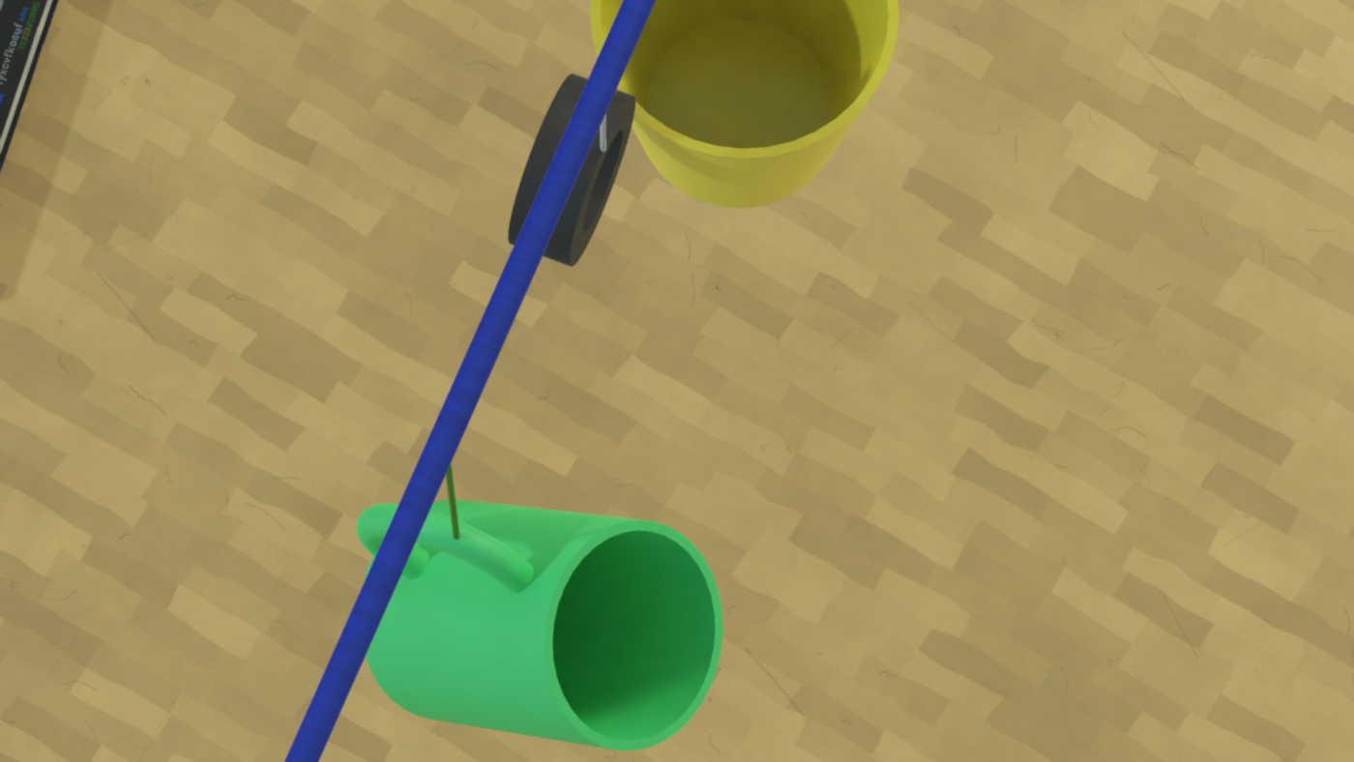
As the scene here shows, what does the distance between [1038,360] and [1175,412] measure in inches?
2.09

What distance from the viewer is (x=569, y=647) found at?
1567 mm

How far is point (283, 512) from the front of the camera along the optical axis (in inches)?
72.85

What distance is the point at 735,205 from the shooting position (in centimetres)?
158.2

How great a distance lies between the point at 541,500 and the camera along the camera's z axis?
1.853 metres

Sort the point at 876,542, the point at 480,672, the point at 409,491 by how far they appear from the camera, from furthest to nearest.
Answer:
1. the point at 876,542
2. the point at 480,672
3. the point at 409,491

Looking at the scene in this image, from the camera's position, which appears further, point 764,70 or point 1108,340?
point 1108,340

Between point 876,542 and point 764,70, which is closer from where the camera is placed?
point 764,70

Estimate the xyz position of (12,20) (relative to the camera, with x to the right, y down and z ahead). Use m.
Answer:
(-0.244, -0.132, 1.885)

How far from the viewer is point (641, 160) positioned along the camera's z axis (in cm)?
189.1

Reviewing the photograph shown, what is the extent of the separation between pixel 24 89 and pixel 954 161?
34.3cm

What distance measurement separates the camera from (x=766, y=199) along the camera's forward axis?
157.8 centimetres

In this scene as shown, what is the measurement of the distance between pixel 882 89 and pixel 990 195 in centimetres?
5.7

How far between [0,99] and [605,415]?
25.0cm

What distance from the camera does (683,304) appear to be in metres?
1.875

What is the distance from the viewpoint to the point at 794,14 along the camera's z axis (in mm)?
1588

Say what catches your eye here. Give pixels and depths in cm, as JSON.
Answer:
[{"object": "mug", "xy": [502, 613], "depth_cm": 149.2}]

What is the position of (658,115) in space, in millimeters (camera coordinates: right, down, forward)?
(-6, -82, 1592)
